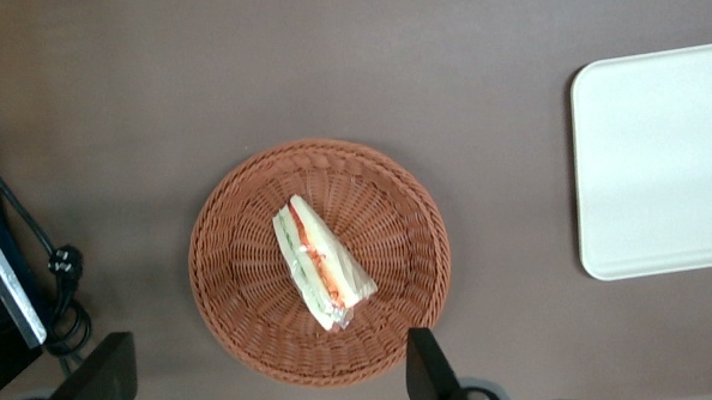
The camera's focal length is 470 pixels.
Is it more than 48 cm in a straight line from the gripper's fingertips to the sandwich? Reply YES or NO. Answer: NO
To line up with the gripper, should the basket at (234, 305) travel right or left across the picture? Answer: right
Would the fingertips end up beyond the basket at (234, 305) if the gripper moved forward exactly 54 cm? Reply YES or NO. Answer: YES
